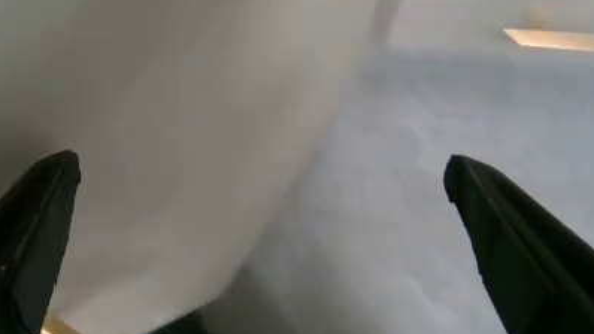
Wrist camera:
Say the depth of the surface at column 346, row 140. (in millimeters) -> 770 mm
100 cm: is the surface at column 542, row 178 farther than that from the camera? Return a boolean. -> False
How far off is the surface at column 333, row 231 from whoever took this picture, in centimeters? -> 75.5 cm
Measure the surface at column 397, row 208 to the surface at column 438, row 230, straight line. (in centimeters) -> 6.6 cm
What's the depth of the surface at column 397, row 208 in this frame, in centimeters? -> 76.1 cm
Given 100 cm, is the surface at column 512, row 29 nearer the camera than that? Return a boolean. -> True
